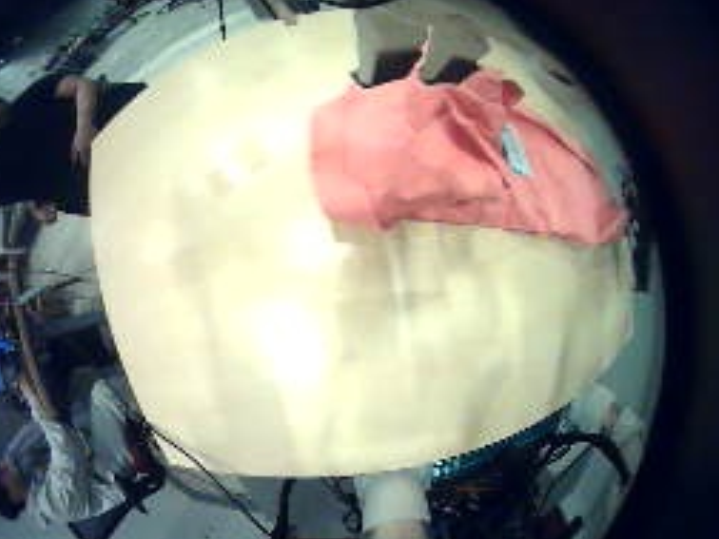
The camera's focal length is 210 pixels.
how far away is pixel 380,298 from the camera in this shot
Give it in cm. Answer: 23.2
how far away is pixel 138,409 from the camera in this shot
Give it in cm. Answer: 46.9
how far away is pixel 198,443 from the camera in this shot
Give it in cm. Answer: 19.8
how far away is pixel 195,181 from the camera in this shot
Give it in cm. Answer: 22.1
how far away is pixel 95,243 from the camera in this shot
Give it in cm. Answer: 19.8
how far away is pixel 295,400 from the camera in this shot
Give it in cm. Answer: 21.8
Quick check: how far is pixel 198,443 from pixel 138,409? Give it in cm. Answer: 85.5
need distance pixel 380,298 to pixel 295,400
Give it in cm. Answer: 16.0
